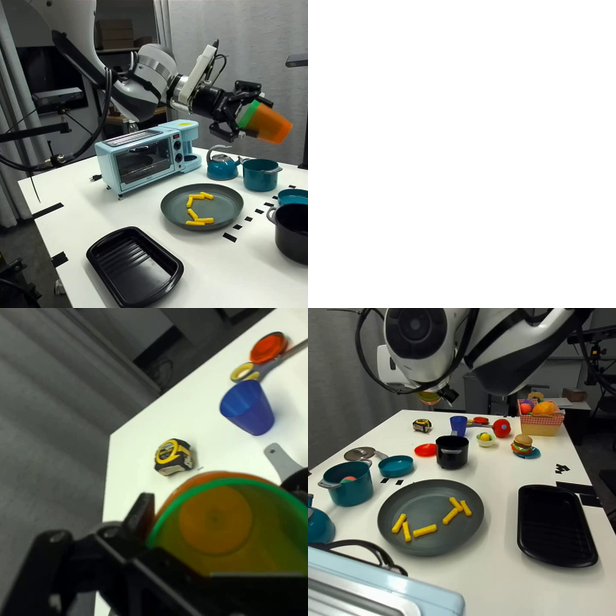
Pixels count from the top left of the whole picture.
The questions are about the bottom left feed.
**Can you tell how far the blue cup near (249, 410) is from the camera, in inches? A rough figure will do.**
roughly 20 inches

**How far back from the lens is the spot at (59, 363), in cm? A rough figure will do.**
roughly 174 centimeters

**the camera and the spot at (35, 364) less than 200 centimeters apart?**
yep

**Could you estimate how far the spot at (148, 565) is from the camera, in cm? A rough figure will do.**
roughly 9 centimeters

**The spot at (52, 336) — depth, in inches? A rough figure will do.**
roughly 71 inches

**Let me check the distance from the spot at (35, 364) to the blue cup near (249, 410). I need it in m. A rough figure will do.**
roughly 1.37 meters

